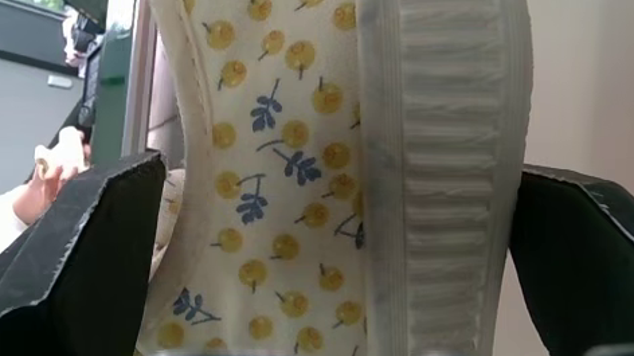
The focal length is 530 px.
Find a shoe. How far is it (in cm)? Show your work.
Pixel: (353, 71)
Edges: (186, 169), (522, 144)
Size in pixels = √((522 - 186)² + (169 - 144)²) = 337 px
Real size ≈ 6.3 cm
Distance = focal length · real size / size in pixels = 530 · 6.3 / 337 = 9.9 cm
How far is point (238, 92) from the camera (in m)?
0.104
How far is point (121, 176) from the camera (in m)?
0.095
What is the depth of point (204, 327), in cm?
10.7
